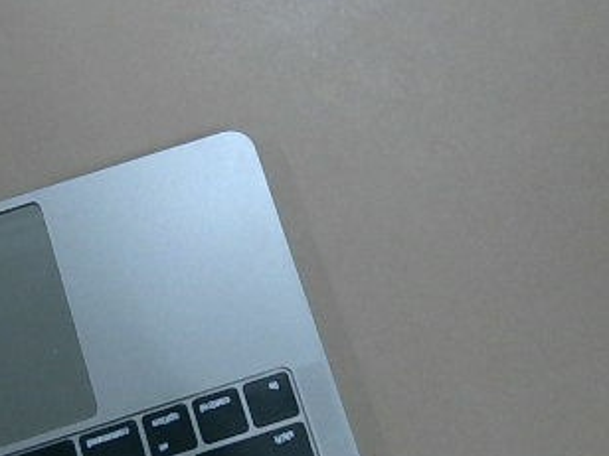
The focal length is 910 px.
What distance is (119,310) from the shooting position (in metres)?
0.33

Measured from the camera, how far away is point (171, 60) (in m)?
0.36

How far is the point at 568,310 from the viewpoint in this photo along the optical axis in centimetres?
34.5

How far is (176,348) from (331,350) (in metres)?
0.06

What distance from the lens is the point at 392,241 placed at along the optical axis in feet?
1.14

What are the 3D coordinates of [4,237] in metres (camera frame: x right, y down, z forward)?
(-0.112, 0.003, 0.334)

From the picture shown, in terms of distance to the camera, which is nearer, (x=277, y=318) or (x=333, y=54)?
(x=277, y=318)

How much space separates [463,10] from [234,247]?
0.431 feet

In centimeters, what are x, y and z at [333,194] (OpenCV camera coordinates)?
(1.1, -1.3, 35.2)

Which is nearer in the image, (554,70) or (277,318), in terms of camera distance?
(277,318)

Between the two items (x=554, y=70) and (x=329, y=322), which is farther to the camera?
(x=554, y=70)

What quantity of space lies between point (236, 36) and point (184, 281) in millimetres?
102

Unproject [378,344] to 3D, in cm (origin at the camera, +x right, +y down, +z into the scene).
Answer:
(2.7, 4.3, 33.9)

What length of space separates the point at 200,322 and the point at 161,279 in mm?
22

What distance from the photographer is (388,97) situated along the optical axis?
362 millimetres

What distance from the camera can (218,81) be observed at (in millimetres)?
361

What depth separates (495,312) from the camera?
1.129 ft

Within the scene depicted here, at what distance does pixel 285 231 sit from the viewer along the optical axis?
13.69 inches

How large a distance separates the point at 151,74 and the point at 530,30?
14.8 centimetres

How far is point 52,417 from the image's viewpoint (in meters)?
0.32

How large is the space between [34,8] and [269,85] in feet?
0.33
